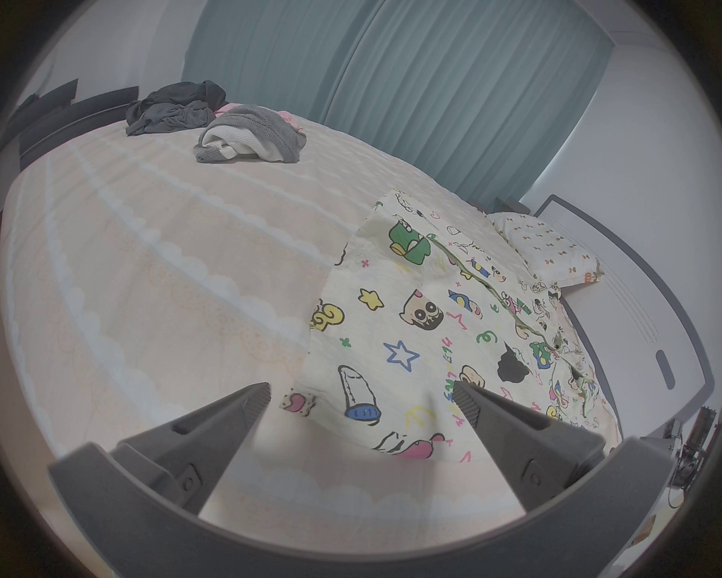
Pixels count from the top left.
The point at 285,304 — depth?
~123 mm.
Give the range difference of the point at 333,168 relative to the point at 391,431.
~279 mm.
Say the depth of the point at 399,349.
~135 mm.
The point at 264,347 and the point at 375,128: which is further from the camera?
The point at 375,128.
Along the viewing direction, how far away is the point at 329,177?
~319 mm.
